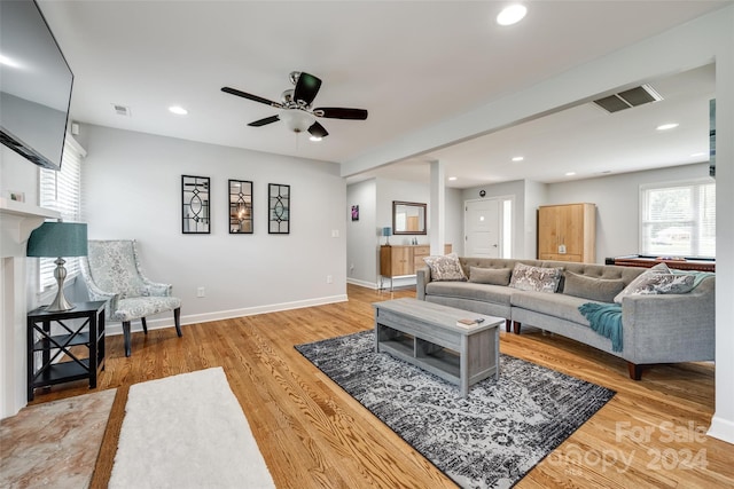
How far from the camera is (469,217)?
8.04m

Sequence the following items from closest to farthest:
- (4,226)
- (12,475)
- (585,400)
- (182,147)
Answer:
(12,475) → (4,226) → (585,400) → (182,147)

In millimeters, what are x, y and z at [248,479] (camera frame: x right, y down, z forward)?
(-545, 1080, 1433)

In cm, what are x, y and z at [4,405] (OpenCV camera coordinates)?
(-221, 99, 190)

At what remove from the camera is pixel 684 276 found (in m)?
2.47

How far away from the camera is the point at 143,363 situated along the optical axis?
2771 mm

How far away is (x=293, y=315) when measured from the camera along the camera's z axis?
4.42 meters

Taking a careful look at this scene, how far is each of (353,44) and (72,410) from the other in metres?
3.01

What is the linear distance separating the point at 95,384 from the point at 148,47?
2.44 meters

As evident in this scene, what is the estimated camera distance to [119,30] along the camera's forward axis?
1928 millimetres

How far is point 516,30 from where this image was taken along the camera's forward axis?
193 centimetres

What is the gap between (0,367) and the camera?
1869 millimetres

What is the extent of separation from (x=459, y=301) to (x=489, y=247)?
12.9 ft

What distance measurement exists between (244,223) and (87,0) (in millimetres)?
2904

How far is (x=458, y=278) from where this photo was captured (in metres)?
4.49

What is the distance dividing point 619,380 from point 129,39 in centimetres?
425

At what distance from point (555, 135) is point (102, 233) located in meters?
5.48

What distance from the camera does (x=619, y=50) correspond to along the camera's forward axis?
6.93ft

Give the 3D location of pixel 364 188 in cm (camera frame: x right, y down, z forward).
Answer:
(-6, -122, 679)

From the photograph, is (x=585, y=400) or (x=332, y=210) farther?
(x=332, y=210)

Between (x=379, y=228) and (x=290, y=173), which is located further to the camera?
(x=379, y=228)

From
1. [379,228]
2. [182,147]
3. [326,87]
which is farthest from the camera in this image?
[379,228]
